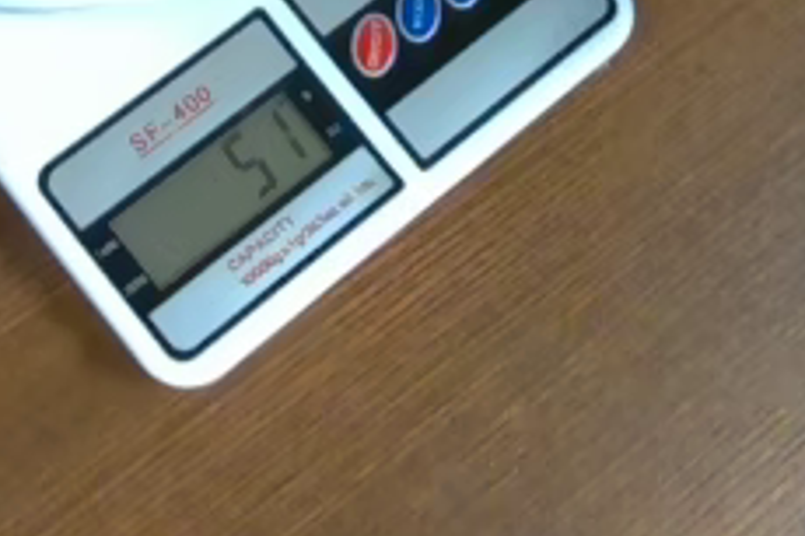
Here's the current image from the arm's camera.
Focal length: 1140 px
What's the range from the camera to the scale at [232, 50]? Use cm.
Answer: 27.4 cm.
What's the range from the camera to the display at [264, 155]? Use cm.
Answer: 27.2 cm.
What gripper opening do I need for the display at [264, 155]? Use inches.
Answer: 0.8 in.
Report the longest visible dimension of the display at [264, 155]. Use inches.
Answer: 2.0 in.
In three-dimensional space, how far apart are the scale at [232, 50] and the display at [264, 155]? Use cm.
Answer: 2.6 cm.
